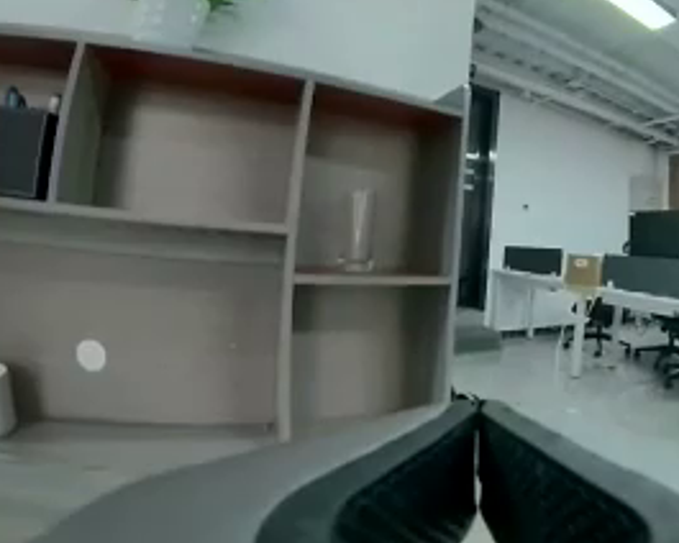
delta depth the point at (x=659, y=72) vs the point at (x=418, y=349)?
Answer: 176 centimetres
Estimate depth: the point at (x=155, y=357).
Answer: 64 centimetres
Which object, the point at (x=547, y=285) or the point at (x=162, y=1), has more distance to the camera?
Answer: The point at (x=547, y=285)
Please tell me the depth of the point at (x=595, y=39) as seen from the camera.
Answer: 232 centimetres
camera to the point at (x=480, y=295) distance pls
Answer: 380 centimetres
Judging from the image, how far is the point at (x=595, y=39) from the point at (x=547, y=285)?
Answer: 219 centimetres
